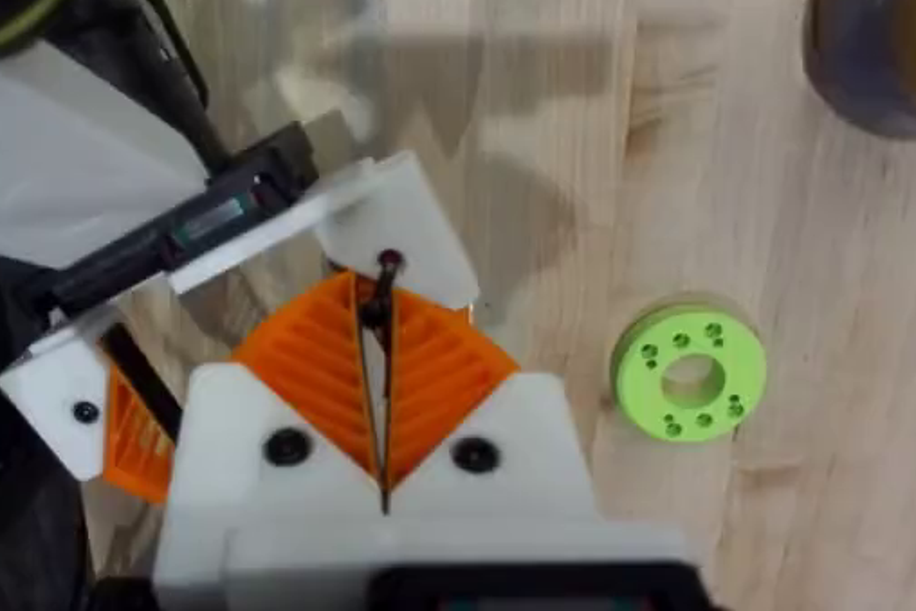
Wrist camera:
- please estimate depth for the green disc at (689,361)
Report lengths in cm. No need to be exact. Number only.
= 41
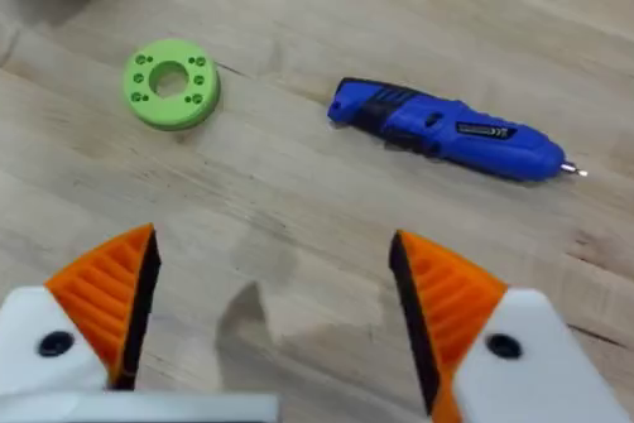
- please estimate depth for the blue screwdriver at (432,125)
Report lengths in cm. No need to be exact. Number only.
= 40
